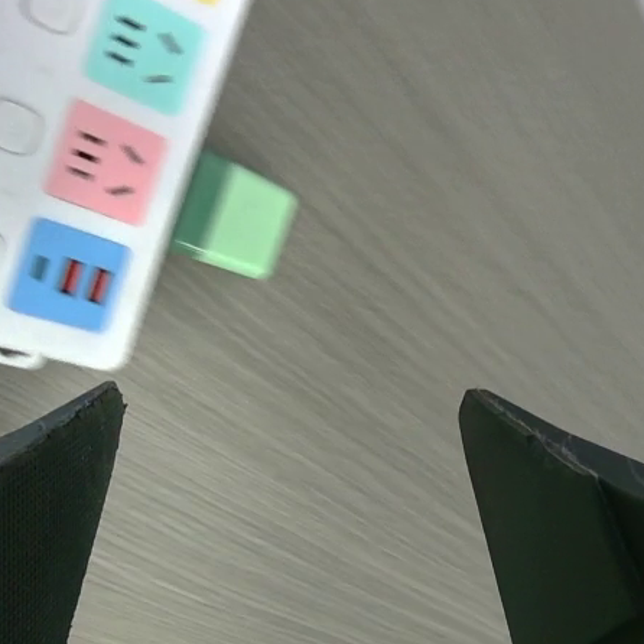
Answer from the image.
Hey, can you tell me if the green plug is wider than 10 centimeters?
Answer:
No.
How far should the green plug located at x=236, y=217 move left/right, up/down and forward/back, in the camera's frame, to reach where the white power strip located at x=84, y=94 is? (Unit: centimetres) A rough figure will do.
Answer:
Left by 5 centimeters, up by 3 centimeters, back by 4 centimeters.
